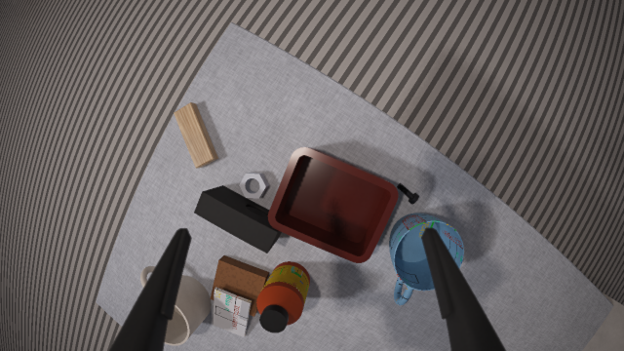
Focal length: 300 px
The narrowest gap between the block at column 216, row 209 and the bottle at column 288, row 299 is 0.04 m.
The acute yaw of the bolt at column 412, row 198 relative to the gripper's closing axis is 40°.
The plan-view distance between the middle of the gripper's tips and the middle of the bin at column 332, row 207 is 0.03 m.
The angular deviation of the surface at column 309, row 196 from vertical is 90°.
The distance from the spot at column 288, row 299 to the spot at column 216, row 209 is 0.13 m.
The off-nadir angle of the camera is 7°.
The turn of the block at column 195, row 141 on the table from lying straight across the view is 65°.
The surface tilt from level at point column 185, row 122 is 0°.
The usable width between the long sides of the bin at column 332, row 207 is 0.08 m.
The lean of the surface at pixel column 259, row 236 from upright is 90°.
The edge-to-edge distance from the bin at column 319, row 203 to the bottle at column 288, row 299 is 0.05 m.
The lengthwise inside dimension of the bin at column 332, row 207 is 0.11 m.
